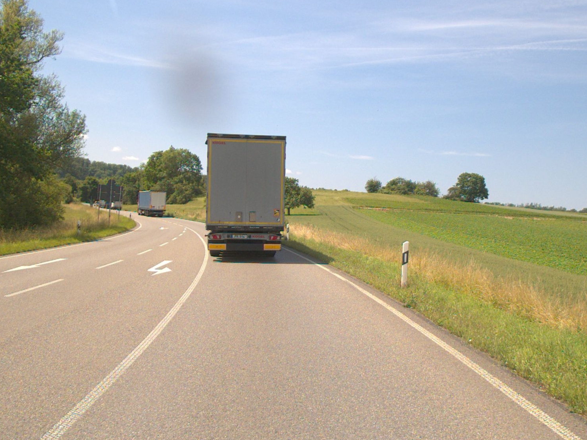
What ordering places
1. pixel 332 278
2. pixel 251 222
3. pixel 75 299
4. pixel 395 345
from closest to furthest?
pixel 395 345 < pixel 75 299 < pixel 332 278 < pixel 251 222

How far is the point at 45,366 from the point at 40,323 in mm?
2921

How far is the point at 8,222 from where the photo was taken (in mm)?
46960

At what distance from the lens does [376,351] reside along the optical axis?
738cm

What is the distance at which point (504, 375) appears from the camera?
6.20 metres

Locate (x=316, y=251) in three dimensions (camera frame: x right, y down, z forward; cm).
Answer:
(93, 119, 2556)

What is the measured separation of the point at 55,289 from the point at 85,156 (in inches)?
1667

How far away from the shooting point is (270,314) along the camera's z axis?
996 cm

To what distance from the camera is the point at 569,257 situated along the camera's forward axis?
155 feet

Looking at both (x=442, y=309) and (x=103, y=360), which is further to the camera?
(x=442, y=309)

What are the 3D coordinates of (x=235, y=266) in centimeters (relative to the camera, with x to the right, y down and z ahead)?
(-171, 131, 1888)

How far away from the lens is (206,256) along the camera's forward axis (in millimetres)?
22976

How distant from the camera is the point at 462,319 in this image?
9277 mm

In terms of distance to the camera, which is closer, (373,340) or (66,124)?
(373,340)

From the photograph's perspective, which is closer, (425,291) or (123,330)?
(123,330)

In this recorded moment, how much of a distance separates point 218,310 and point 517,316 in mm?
4853

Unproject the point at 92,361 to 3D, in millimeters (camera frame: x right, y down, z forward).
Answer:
(-2092, 1409, 6705)

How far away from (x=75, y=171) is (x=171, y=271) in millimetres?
37819

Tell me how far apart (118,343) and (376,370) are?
3.22 meters

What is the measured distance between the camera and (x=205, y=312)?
33.1 ft

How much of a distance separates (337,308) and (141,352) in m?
4.25

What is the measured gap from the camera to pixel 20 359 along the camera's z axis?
685 cm

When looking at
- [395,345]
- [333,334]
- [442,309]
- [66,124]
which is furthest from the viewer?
[66,124]
